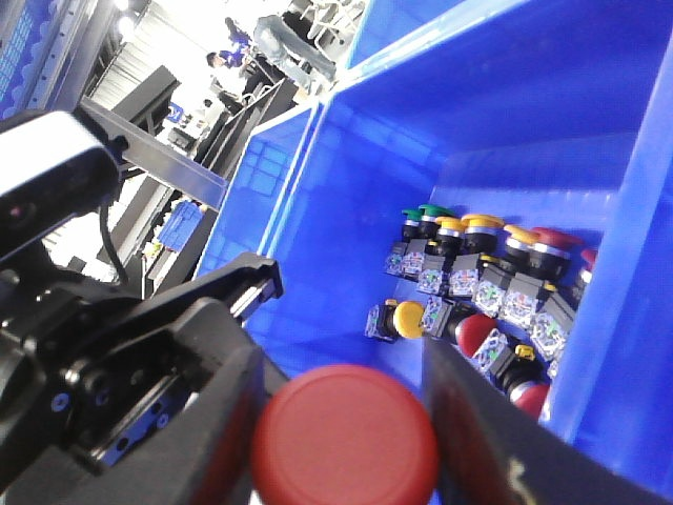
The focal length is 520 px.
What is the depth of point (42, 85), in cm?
81.9
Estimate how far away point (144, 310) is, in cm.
18.6
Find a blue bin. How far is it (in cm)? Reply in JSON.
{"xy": [522, 110], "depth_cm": 41.3}
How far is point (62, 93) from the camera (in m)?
0.856
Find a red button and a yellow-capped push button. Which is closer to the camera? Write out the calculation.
Red button: pixel (344, 437), depth ≈ 9.2 cm
Yellow-capped push button: pixel (407, 316), depth ≈ 50.5 cm
Depths: 9.2 < 50.5
Closer: red button
